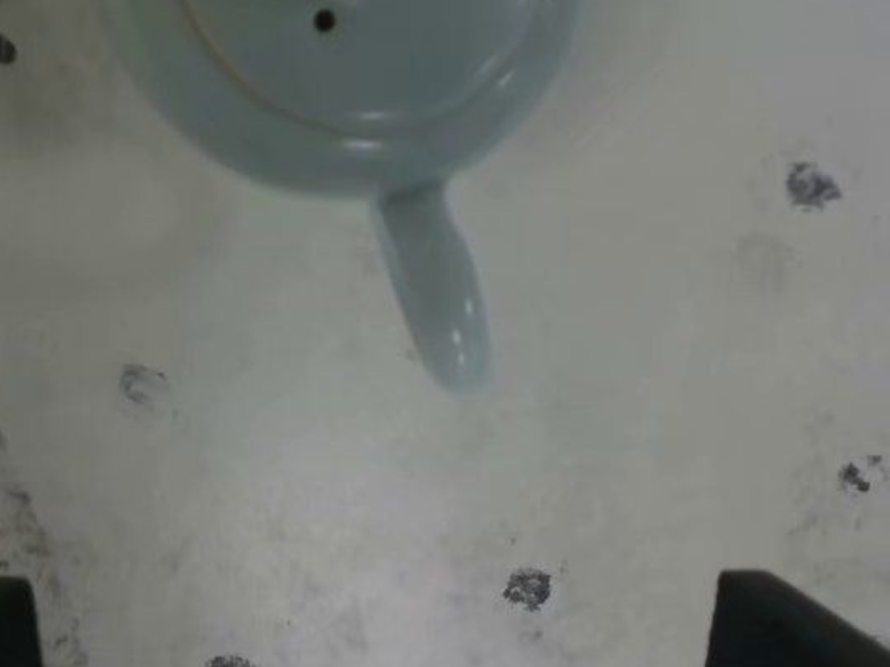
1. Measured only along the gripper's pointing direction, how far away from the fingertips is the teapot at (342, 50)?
About 2.7 cm
